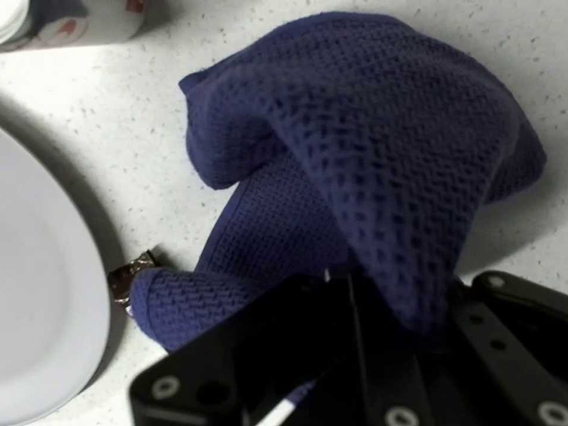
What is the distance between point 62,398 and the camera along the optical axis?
0.32 meters

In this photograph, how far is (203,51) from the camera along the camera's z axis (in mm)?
236

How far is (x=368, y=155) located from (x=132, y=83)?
0.18 meters

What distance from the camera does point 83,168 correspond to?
26.6 centimetres

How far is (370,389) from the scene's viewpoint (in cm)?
7.6

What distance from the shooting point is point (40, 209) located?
10.62 inches

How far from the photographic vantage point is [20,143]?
9.64 inches

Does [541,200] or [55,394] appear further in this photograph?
[55,394]

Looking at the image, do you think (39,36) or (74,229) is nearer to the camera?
(39,36)

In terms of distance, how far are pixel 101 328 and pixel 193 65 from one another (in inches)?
7.16

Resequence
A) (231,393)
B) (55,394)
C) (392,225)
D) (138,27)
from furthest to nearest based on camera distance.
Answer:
(55,394) > (138,27) > (392,225) > (231,393)

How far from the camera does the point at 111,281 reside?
272 millimetres

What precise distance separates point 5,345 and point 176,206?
0.17 meters

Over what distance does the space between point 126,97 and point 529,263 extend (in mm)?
268

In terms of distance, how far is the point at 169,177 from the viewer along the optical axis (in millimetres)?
265

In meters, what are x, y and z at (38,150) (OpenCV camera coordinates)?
(-0.148, -0.038, 0.263)

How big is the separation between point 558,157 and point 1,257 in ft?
1.16

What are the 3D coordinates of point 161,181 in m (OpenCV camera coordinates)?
(-0.075, -0.020, 0.267)

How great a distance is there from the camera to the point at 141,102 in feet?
0.82

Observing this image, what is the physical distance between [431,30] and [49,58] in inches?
8.20

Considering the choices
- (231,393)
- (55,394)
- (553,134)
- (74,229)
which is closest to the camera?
(231,393)

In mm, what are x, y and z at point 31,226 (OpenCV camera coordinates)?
(-160, 8, 278)
